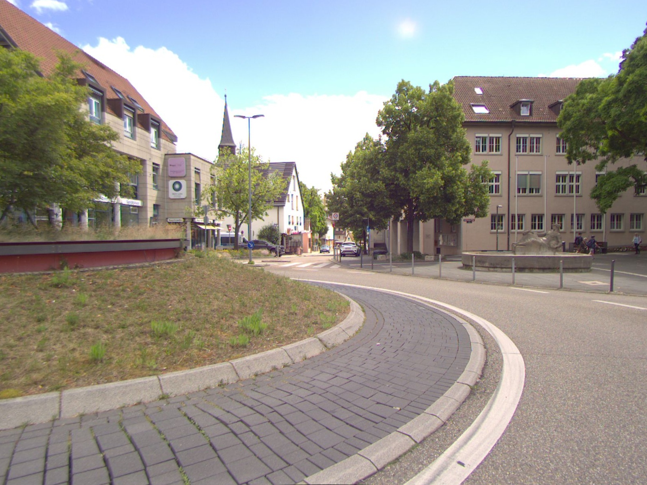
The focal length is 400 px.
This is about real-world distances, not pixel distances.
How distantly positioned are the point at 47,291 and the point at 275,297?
3.27m

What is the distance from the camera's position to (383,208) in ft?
90.0

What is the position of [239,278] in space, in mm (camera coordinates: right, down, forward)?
(-1583, 655, 7521)

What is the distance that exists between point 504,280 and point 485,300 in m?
5.97

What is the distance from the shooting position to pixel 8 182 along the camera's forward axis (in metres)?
6.16

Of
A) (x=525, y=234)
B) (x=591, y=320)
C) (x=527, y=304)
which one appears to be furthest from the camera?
(x=525, y=234)

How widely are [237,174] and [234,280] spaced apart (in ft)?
93.2

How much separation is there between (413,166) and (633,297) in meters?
16.4

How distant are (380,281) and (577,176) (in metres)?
32.2

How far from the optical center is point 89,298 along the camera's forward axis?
5.07 meters

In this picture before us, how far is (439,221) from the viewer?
139 ft

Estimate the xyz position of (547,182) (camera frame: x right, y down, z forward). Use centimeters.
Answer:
(2066, -535, 3653)

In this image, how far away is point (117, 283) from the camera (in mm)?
5620

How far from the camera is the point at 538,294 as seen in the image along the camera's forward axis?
1156 centimetres

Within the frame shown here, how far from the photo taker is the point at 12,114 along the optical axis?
539cm

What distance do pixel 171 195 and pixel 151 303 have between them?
32.6m

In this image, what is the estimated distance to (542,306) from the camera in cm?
936

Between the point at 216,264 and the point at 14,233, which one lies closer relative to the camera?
the point at 14,233

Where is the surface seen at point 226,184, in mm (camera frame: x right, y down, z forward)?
(-8035, -4616, 33102)

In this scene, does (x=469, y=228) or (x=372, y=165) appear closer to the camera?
(x=372, y=165)

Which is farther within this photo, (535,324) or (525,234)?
(525,234)

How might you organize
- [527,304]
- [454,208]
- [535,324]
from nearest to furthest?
[535,324] → [527,304] → [454,208]

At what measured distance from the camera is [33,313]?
14.7ft
